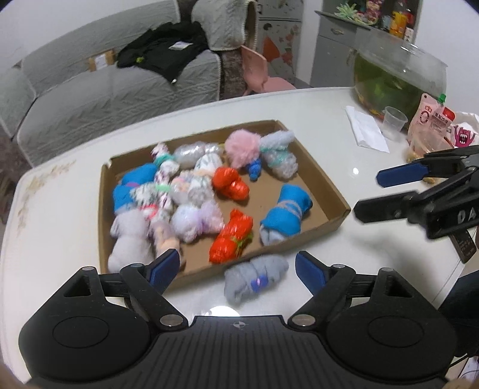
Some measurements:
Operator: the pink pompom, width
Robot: Something like 53 mm.
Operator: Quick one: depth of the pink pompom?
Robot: About 328 mm from the camera.
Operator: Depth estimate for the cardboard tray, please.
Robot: Around 300 mm.
